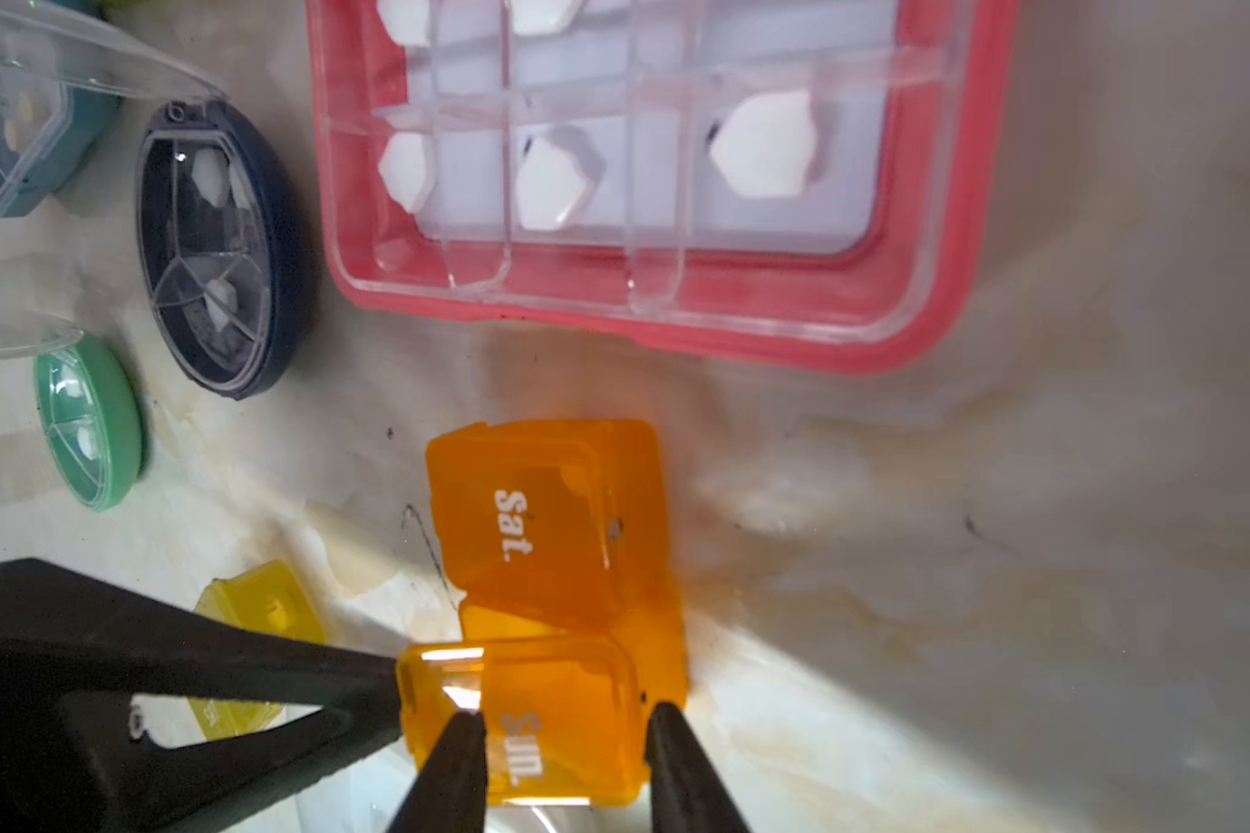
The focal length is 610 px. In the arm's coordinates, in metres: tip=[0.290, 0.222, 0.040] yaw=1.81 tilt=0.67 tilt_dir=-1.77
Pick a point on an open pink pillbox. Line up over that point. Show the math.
Open pink pillbox: pixel (666, 108)
Where the gripper would land: (582, 738)
Gap right in the picture ~ 0.001 m
Gap up in the picture ~ 0.092 m
Picture right, in the arm's axes = (cos(yaw), sin(yaw)) = (cos(1.81), sin(1.81)) = (-0.237, 0.972)
Picture up, in the arm's axes = (-sin(yaw), cos(yaw)) = (-0.972, -0.237)
Move = gap right * picture right + gap up * picture up = 0.001 * (-0.237, 0.972) + 0.092 * (-0.972, -0.237) = (-0.090, -0.021) m
New position = tip + move = (0.290, 0.222) + (-0.090, -0.021) = (0.200, 0.201) m
Length of the move = sqrt((-0.090)**2 + (-0.021)**2) = 0.092 m
Lined up to begin with (within 0.02 m)? 0.092 >= 0.02, so no
